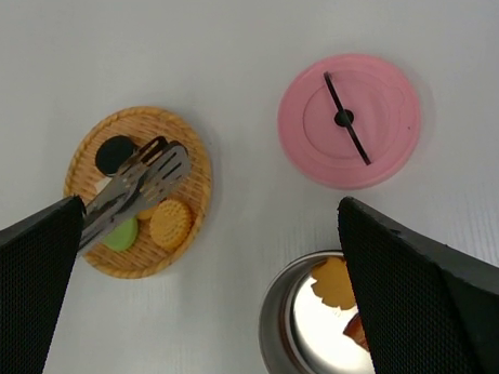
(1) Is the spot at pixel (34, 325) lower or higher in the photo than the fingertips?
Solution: lower
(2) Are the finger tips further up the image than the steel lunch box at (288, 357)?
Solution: yes
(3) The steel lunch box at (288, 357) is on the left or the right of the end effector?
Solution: right
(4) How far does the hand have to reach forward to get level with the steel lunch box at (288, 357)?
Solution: approx. 0.6 centimeters
